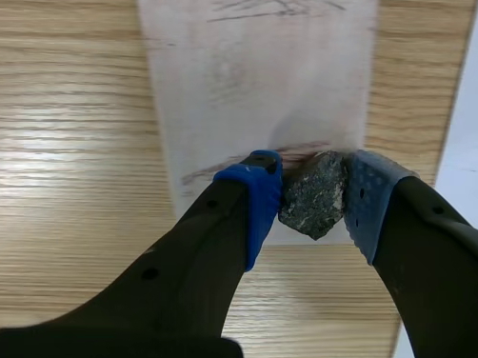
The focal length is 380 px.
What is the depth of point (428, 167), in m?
0.130
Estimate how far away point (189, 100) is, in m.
0.106
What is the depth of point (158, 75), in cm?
10.3
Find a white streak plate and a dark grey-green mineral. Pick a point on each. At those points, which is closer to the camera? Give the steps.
White streak plate: pixel (259, 69), depth ~ 10.1 cm
Dark grey-green mineral: pixel (314, 203), depth ~ 12.9 cm
Comparison: 10.1 < 12.9
Closer: white streak plate
